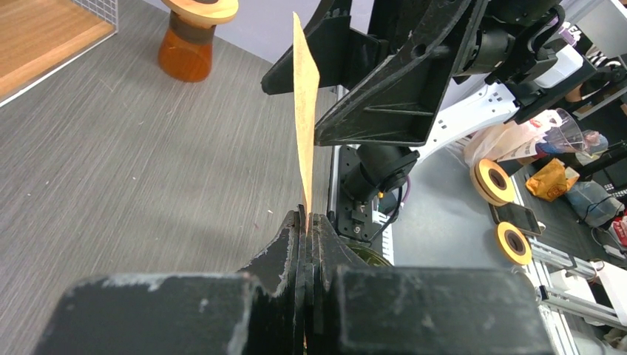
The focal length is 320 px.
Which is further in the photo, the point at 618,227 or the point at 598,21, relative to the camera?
the point at 618,227

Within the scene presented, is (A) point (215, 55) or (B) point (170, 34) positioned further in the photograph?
(A) point (215, 55)

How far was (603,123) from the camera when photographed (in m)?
3.309

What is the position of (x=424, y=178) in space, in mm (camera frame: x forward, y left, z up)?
(727, -252, -1)

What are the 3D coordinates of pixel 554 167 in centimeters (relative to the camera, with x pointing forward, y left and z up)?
(269.7, -205.3, 9.2)

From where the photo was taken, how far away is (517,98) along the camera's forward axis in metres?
0.501

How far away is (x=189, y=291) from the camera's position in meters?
0.032

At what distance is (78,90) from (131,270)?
278 mm

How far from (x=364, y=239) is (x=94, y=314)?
53.1cm

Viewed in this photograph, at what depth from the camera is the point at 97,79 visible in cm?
47.9

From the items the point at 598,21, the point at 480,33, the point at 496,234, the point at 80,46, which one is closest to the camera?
the point at 480,33

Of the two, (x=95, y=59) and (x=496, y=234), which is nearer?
(x=95, y=59)

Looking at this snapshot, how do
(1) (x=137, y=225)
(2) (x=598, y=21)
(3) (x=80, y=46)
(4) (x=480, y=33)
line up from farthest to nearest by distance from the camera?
(2) (x=598, y=21) → (3) (x=80, y=46) → (1) (x=137, y=225) → (4) (x=480, y=33)

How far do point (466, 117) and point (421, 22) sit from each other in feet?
1.151

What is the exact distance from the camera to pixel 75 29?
1.608ft

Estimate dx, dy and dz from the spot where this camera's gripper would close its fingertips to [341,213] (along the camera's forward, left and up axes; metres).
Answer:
(0.400, -0.051, -0.042)

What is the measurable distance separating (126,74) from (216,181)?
23.0 centimetres

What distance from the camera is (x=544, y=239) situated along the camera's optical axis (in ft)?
8.125

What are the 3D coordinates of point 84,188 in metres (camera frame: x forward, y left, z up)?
(0.393, 0.284, -0.013)

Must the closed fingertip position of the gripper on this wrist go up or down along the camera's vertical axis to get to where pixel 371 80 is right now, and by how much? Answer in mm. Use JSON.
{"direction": "up", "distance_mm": 77}

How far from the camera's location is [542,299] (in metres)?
0.657

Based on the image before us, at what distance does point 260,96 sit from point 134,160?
0.271 metres

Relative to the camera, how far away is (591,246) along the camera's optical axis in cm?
281.0

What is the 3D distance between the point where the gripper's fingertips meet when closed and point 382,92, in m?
0.097

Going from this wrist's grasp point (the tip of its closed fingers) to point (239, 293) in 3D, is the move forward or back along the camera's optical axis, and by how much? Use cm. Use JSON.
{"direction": "back", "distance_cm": 11.7}

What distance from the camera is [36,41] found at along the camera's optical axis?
1.478ft

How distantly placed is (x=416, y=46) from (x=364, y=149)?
1.047 ft
